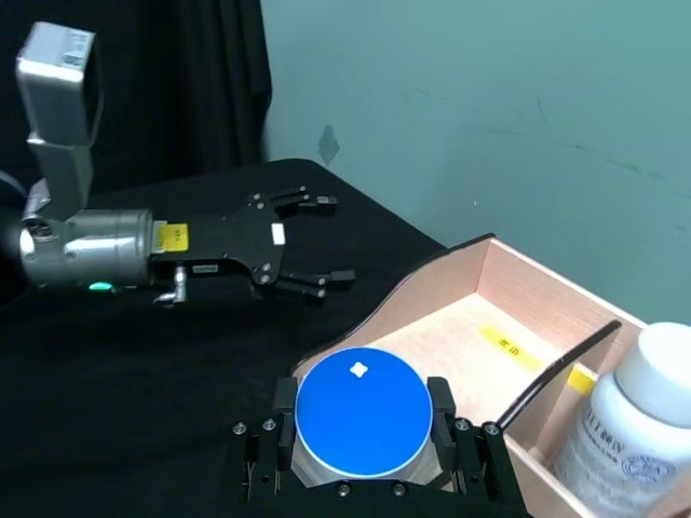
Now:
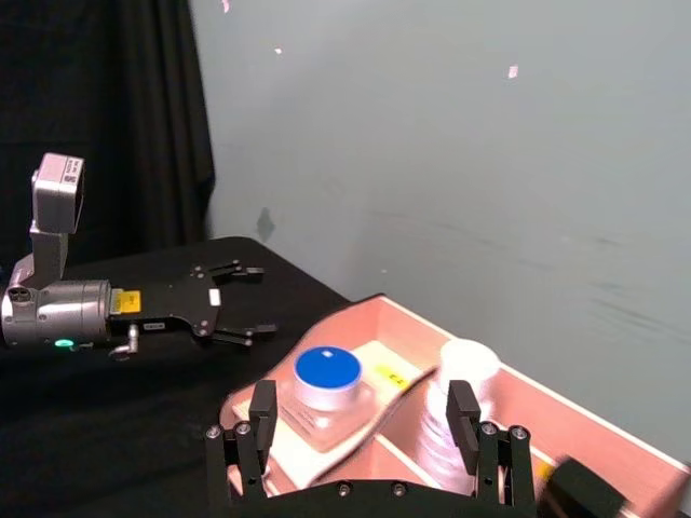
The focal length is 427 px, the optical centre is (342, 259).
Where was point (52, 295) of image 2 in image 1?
[80, 228]
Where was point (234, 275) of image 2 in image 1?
[302, 206]
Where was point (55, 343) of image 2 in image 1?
[89, 287]
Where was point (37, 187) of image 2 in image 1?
[24, 72]
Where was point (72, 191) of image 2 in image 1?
[77, 79]
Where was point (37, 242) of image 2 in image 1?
[44, 158]
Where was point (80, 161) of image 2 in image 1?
[89, 35]
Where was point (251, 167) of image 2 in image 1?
[312, 76]
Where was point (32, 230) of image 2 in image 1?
[33, 140]
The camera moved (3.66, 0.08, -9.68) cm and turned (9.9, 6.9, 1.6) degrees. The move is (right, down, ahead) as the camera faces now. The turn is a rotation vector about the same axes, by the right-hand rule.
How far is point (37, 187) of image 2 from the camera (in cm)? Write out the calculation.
Same point in image 1: (24, 72)
Lens distortion: small
Without the rotation = (24, 72) rotated by (-9.9, -6.9, -1.6) degrees = (-46, 150)
Disparity in x = -46 − 37 = -83 px
Pixels from centre = -46 − 342 = -388 px
Depth = (focal length × move right − pixels from centre × move ahead) / disparity = (427 × 3.66 − (-388) × (-9.68)) / (-83) = (1562.82 − 3755.84) / (-83) = -2193.02 / (-83) = 26.4 cm
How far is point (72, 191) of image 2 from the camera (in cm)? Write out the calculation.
Same point in image 1: (77, 79)
Lens distortion: small
Without the rotation = (77, 79) rotated by (-9.9, -6.9, -1.6) degrees = (14, 158)
Disparity in x = 14 − 72 = -58 px
Pixels from centre = 14 − 342 = -328 px
Depth = (focal length × move right − pixels from centre × move ahead) / disparity = (427 × 3.66 − (-328) × (-9.68)) / (-58) = (1562.82 − 3175.04) / (-58) = -1612.22 / (-58) = 27.8 cm
